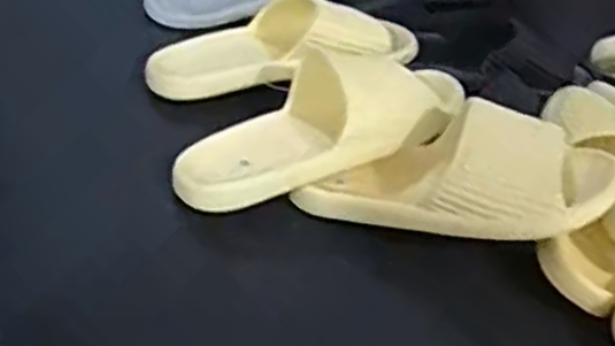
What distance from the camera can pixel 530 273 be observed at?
631mm

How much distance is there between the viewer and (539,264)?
2.056 feet

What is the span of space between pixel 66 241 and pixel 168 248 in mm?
95

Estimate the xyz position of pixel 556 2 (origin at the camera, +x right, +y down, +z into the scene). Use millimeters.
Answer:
(302, -206, 995)

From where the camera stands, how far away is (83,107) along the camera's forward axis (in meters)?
0.779

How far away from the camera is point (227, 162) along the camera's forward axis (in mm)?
650

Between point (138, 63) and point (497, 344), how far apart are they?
0.407 meters

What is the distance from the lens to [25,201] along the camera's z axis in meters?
0.755

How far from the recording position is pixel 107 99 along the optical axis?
2.509ft

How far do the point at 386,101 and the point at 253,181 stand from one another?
122mm

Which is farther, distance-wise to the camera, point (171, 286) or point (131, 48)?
point (131, 48)

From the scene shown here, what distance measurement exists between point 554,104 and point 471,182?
160 mm

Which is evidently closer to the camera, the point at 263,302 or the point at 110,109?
the point at 263,302

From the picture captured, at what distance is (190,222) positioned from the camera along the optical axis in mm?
661

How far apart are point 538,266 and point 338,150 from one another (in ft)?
0.572

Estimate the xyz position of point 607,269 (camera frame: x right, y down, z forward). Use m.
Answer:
(0.227, 0.073, 0.633)

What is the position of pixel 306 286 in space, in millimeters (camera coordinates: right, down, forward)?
(-1, 90, 664)

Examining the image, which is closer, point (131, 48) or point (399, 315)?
point (399, 315)

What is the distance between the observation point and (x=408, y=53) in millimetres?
816

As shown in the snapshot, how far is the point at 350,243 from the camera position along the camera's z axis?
2.163ft

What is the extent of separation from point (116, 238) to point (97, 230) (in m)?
0.022
